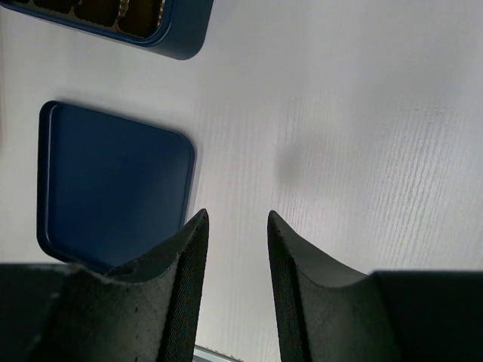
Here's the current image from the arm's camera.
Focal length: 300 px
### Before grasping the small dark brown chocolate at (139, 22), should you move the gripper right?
No

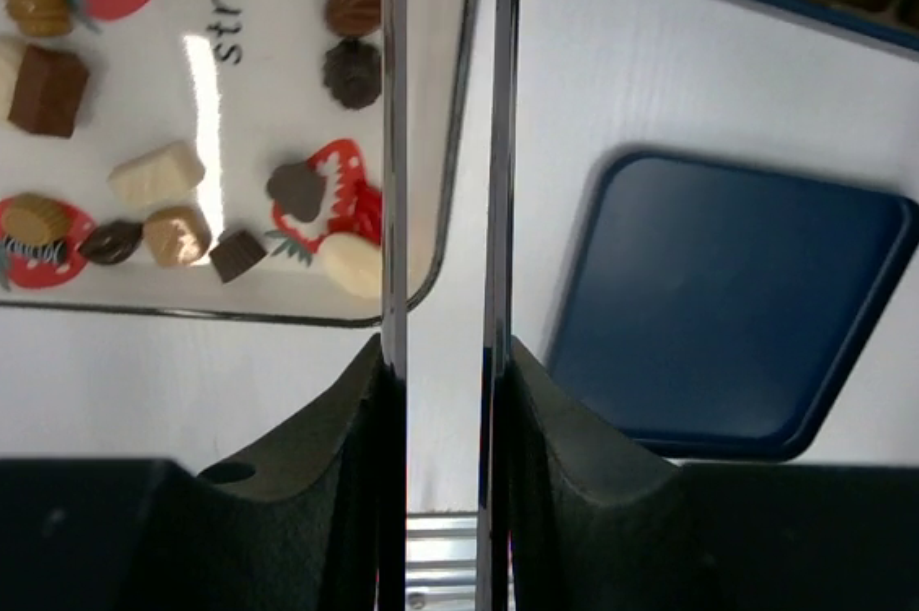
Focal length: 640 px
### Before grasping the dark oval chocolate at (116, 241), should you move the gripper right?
No

